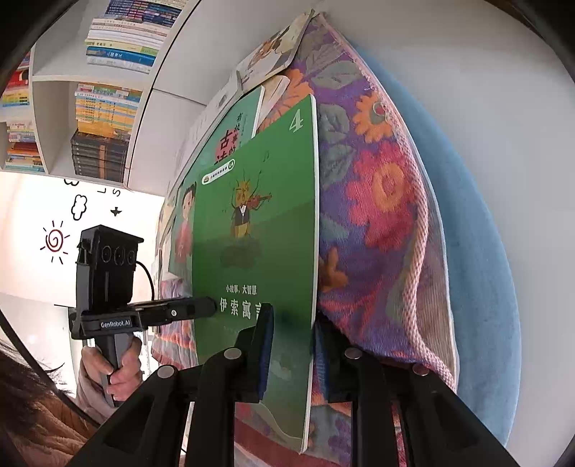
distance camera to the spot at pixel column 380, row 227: 3.6 in.
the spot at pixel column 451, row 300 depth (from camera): 2.8 in.
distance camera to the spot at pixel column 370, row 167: 3.9 in.
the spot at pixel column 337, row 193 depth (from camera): 4.4 in.
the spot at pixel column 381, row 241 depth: 3.5 in.
